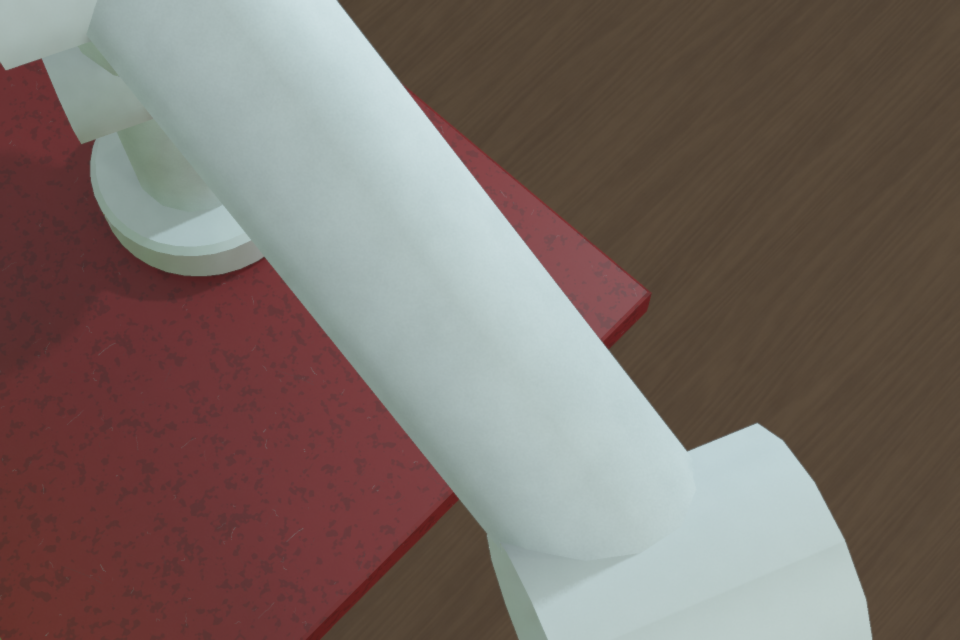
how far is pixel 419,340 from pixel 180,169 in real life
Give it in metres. 0.359 m
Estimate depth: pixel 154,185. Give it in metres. 0.813 m
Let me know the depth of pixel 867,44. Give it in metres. 1.999 m
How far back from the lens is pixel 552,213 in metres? 0.873 m
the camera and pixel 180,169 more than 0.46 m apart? yep
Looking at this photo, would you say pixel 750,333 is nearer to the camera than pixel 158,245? nope
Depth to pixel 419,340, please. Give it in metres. 0.471 m
